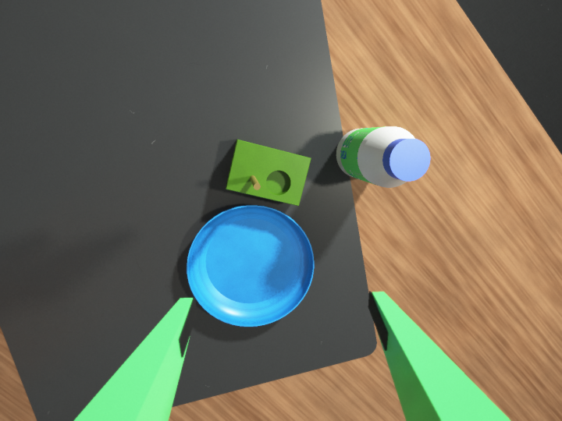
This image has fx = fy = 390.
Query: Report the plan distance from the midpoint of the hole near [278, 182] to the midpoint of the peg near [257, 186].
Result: 2.3 centimetres
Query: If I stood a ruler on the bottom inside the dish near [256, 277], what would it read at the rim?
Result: 1.8 centimetres
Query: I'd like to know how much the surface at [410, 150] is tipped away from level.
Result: 0°
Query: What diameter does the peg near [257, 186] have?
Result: 0.5 centimetres
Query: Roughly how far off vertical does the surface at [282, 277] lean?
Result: 90°
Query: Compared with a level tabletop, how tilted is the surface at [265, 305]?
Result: 26°
